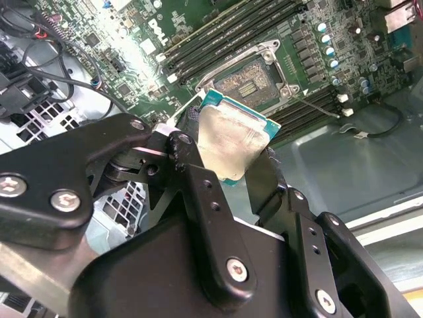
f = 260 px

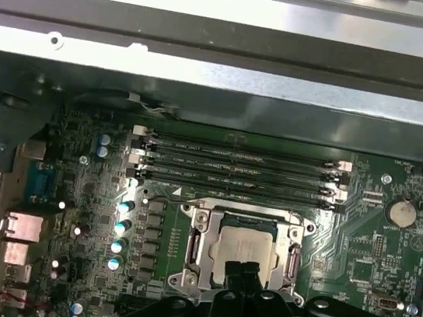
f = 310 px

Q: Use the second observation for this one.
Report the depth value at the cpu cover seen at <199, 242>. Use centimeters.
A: It's about 22.5 cm away.
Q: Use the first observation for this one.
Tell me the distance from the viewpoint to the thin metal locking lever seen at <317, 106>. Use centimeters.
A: The camera is 30.5 cm from the thin metal locking lever seen at <317, 106>.
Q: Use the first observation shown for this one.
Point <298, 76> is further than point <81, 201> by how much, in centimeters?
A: 22.6 cm farther.
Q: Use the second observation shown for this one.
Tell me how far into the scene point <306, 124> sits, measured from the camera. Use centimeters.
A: About 17.3 cm.
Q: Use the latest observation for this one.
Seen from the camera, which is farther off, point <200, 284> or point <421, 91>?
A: Point <200, 284>, it's more distant.
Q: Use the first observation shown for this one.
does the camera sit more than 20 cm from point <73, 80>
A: yes
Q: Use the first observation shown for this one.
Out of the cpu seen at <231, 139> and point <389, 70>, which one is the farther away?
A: Point <389, 70> is further.
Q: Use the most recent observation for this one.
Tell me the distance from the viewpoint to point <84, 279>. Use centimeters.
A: That's 23.1 cm.
